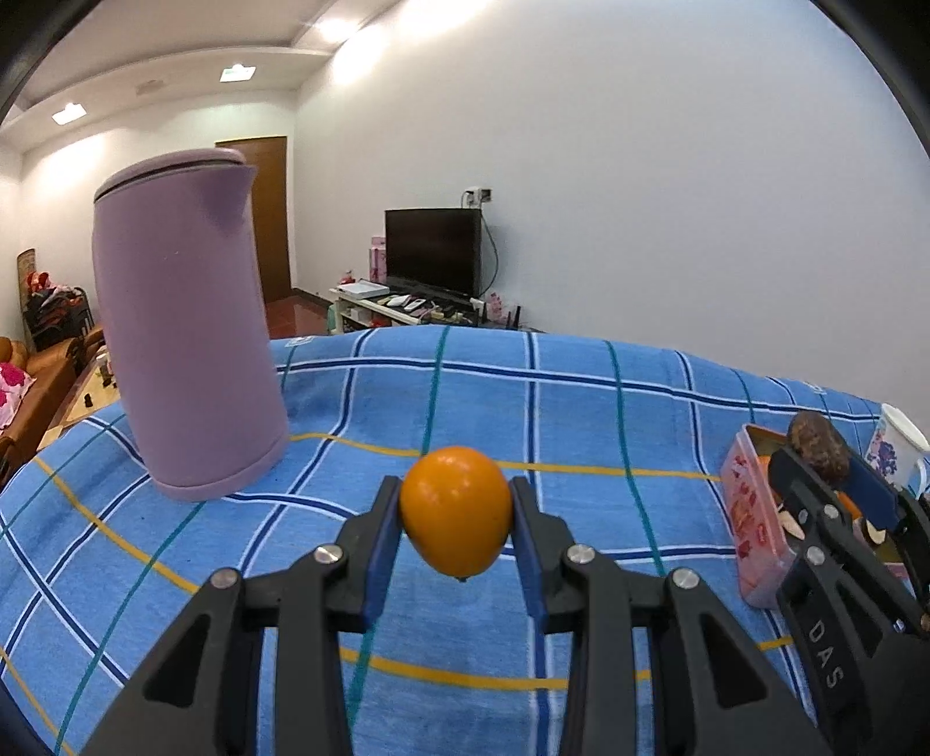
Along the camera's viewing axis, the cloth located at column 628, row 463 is 25 cm out.
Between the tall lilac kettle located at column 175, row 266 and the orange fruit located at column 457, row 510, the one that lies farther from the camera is the tall lilac kettle.
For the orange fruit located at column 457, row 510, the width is 3 cm.
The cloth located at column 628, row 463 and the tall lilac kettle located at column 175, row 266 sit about 34 cm from each other.
